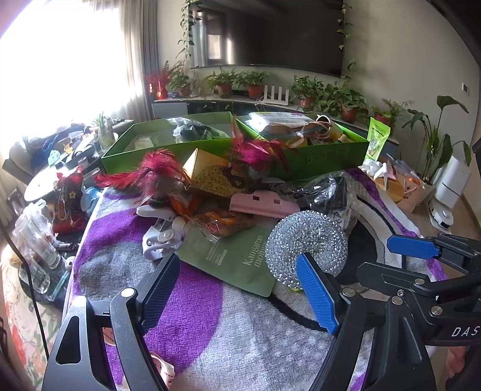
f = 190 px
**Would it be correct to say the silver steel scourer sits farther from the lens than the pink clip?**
no

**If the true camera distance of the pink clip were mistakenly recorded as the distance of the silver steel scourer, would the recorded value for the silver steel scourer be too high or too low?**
too high

